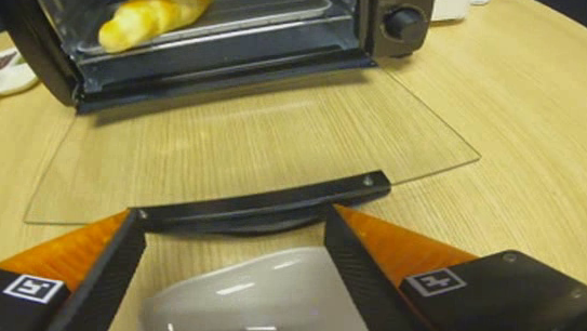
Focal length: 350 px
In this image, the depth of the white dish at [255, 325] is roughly eighteen centimetres.
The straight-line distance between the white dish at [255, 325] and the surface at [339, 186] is ten centimetres.
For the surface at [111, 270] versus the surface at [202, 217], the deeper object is the surface at [202, 217].
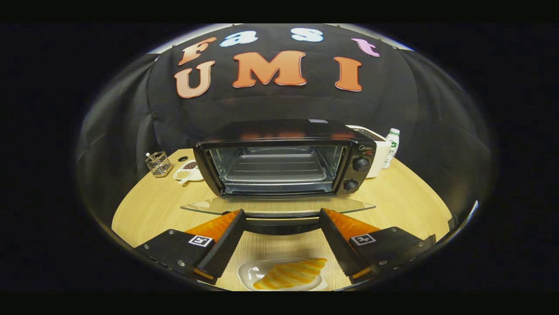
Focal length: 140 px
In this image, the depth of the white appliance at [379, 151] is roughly thirty-seven centimetres.
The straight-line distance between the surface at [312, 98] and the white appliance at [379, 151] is fifty centimetres.
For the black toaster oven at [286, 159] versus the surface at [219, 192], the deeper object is the black toaster oven at [286, 159].
